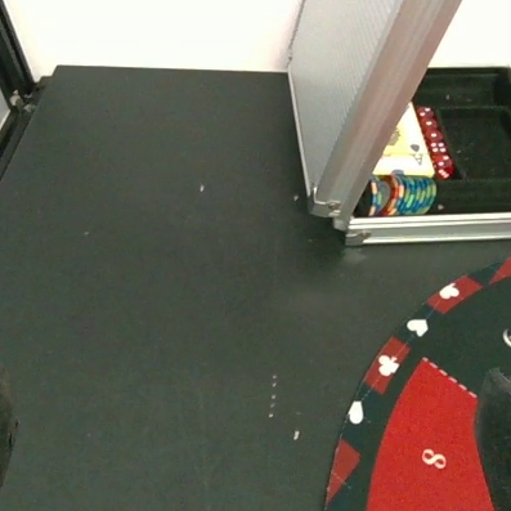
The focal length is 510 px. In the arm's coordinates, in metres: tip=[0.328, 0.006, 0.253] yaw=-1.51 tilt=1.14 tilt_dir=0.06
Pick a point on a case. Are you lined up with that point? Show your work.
Case: at (474, 160)
Spot straight below the gripper: below the picture
Error right in the picture ≈ 0.210 m
Error up in the picture ≈ 0.319 m
Picture right, in the arm's axes = (cos(yaw), sin(yaw)) = (cos(-1.51), sin(-1.51)) = (0.061, -0.998)
Picture up, in the arm's axes = (-sin(yaw), cos(yaw)) = (0.998, 0.061)
Move = error right · picture right + error up · picture up = 0.210 · (0.061, -0.998) + 0.319 · (0.998, 0.061) = (0.331, -0.190) m
New position = tip + move = (0.328, 0.006) + (0.331, -0.190) = (0.659, -0.184) m
Distance to move = √(0.331² + (-0.190)²) = 0.382 m
Lined up (within 0.02 m)? 0.382 ≥ 0.02, so no
